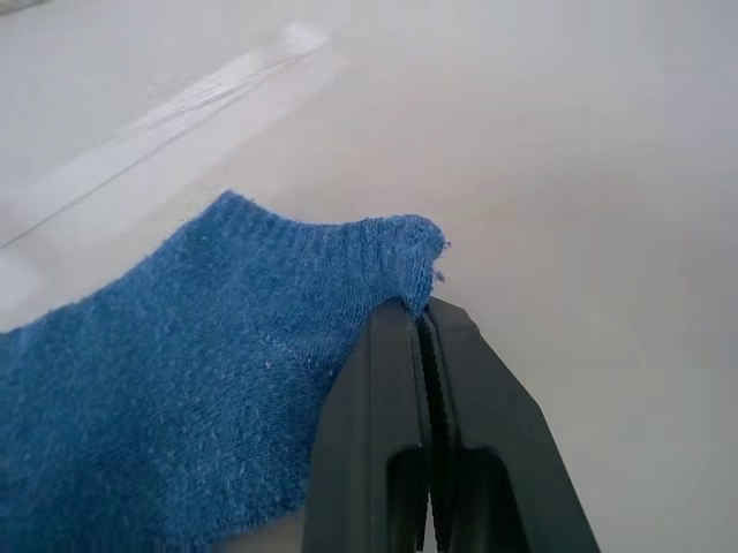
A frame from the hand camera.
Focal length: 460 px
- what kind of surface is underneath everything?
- a plain, pale whitish surface
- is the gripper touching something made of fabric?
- yes, its jaws are touching a piece of fabric.
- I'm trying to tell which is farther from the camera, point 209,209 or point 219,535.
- Point 209,209
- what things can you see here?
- a blue sock and black gripper jaws
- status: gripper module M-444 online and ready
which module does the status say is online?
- the status says module M-444 is online.
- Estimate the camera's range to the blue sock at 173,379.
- 100 millimetres
